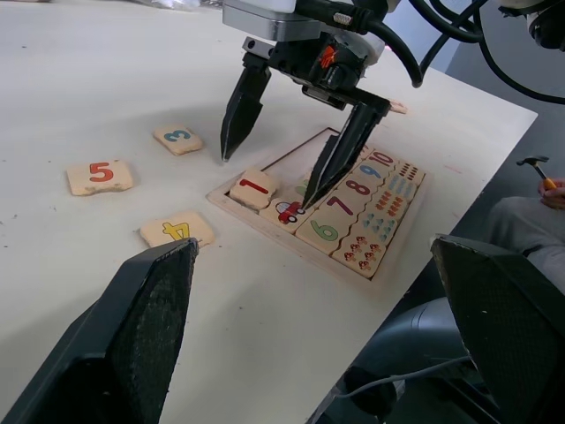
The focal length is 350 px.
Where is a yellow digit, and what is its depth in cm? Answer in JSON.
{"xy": [179, 229], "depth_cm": 20.7}
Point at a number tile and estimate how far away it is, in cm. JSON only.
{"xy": [91, 178], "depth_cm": 22.3}
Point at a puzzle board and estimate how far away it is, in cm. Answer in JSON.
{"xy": [354, 233], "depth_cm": 24.6}
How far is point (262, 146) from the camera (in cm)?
31.9
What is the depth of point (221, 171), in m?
0.27
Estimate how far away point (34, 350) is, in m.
0.14
